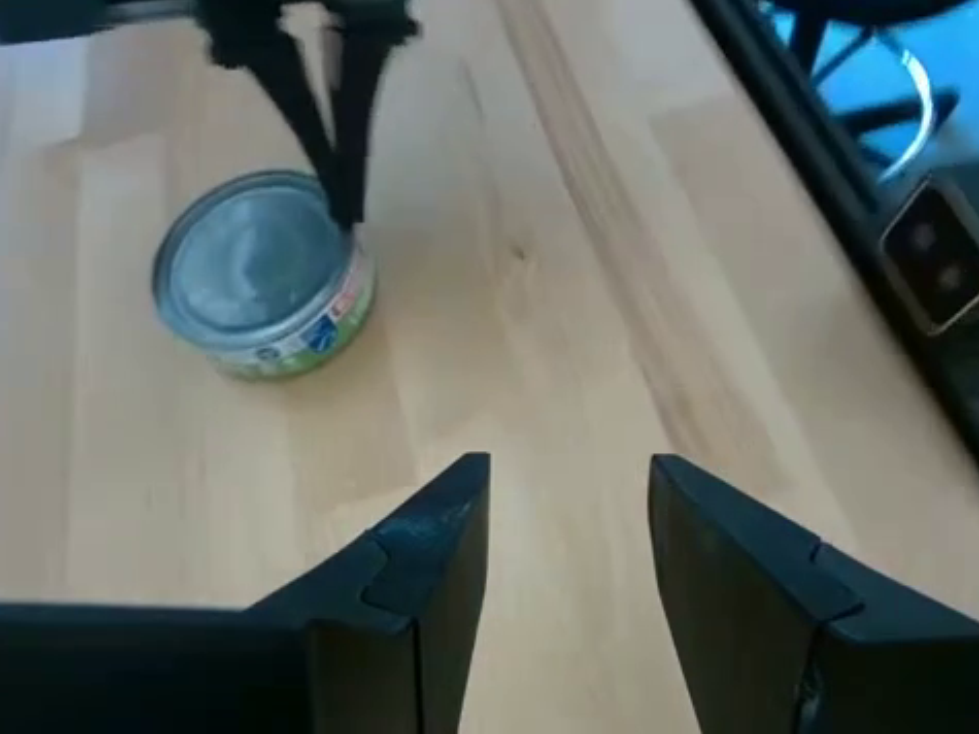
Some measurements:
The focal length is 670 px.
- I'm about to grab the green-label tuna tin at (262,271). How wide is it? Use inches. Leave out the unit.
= 2.9
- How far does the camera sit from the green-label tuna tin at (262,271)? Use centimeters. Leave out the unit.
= 26.7
